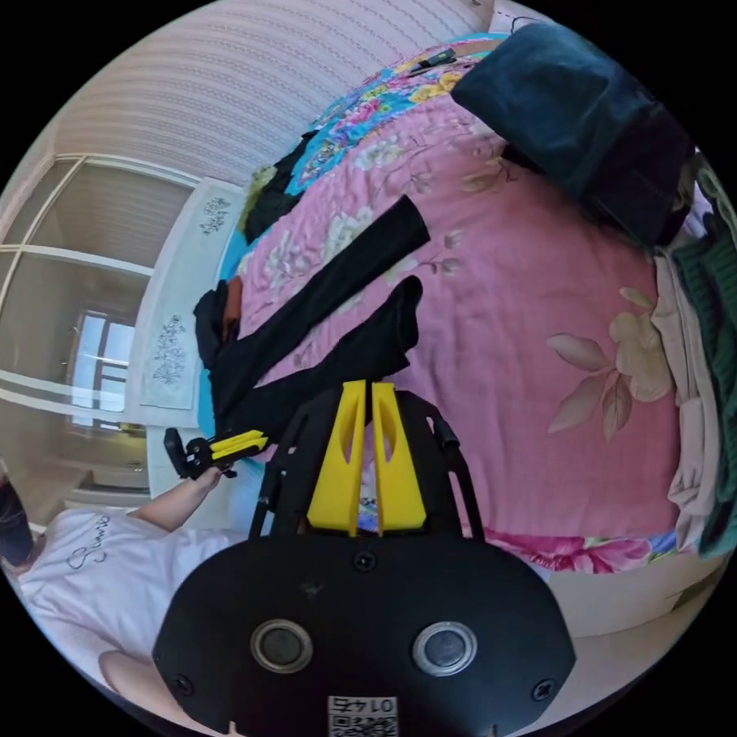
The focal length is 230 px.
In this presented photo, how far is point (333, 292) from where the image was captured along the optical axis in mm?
335

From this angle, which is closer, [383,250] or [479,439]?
[479,439]

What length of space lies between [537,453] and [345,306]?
29.3cm

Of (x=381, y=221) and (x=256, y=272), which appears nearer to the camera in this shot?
(x=381, y=221)

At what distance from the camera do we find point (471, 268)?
20.2cm

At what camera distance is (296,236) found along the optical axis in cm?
49.7

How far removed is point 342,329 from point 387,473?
0.894ft

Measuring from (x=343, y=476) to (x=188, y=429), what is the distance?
1545 millimetres

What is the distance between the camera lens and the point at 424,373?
0.224 meters

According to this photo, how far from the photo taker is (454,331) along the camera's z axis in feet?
0.680

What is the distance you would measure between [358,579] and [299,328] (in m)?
0.400

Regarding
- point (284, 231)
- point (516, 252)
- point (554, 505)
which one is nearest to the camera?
point (554, 505)

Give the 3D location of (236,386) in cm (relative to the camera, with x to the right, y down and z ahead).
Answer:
(-34.9, 4.3, 54.1)

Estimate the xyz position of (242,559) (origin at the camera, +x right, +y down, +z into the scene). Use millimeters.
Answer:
(-31, 47, 38)

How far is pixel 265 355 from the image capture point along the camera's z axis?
1.561 ft

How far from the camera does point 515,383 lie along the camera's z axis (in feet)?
0.539

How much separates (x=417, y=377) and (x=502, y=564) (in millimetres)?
197

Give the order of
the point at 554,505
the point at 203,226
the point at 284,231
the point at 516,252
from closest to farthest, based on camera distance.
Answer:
the point at 554,505 < the point at 516,252 < the point at 284,231 < the point at 203,226

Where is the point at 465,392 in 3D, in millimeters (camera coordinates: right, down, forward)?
(87, 21, 192)

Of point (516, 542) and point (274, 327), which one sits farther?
point (274, 327)

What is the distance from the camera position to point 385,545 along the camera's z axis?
4.5 centimetres

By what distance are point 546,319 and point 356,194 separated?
39.3 centimetres

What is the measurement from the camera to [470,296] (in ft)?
0.656
